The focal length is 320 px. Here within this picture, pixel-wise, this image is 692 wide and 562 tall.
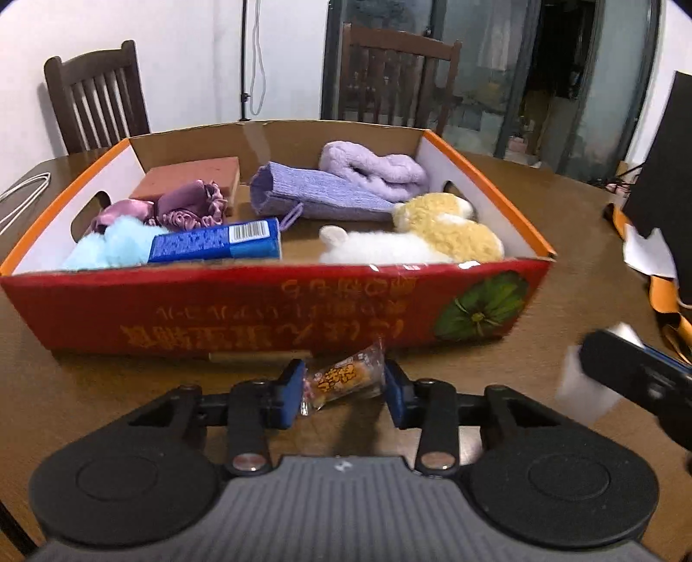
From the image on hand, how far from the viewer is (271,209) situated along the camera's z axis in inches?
9.32

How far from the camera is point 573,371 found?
181mm

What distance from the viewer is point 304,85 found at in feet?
4.777

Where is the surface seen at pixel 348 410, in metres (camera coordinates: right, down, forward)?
(0.002, 0.061, 0.156)

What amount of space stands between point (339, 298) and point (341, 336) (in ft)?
0.099

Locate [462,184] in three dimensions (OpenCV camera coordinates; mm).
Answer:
(97, -86, 244)

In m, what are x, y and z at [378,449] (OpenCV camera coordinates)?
(0.017, 0.077, 0.143)

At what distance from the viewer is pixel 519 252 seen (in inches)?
6.88

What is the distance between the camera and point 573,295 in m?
0.241

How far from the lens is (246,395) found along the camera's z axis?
93mm

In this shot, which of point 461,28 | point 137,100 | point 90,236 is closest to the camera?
point 90,236

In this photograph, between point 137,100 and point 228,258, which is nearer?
point 228,258

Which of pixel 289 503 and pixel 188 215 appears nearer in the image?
pixel 289 503

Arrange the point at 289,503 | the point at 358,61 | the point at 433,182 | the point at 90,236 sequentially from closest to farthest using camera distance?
1. the point at 289,503
2. the point at 90,236
3. the point at 433,182
4. the point at 358,61

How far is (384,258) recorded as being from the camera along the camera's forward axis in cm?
16.8

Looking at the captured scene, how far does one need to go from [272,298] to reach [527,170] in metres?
0.528

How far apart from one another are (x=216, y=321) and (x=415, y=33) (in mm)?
1921

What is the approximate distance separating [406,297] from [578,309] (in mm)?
193

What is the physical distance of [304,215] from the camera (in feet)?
0.789

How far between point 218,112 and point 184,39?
0.581m

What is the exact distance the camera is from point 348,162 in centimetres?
26.8

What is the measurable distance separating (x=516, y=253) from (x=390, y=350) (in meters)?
0.097

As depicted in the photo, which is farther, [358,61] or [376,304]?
[358,61]
